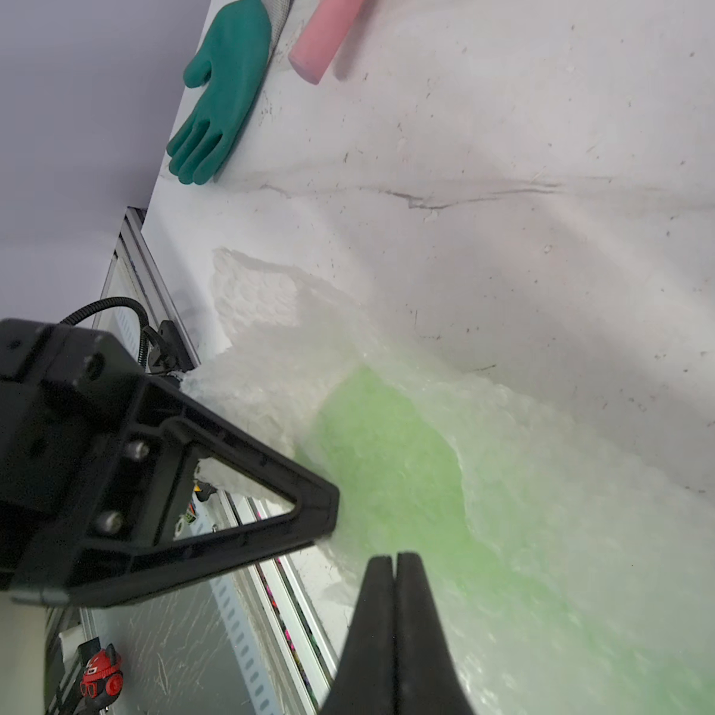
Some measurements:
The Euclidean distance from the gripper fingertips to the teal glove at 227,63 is 44.1 centimeters.
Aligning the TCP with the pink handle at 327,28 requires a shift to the left.
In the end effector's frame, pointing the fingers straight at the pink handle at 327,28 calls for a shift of 4.5 centimeters to the left and 14.9 centimeters up.
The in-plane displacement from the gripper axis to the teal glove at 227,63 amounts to 15.6 centimeters to the left and 14.5 centimeters up.
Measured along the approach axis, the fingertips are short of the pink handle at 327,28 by 27.2 centimeters.
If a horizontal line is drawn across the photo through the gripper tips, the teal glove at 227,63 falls above it.
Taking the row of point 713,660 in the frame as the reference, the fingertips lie above it.
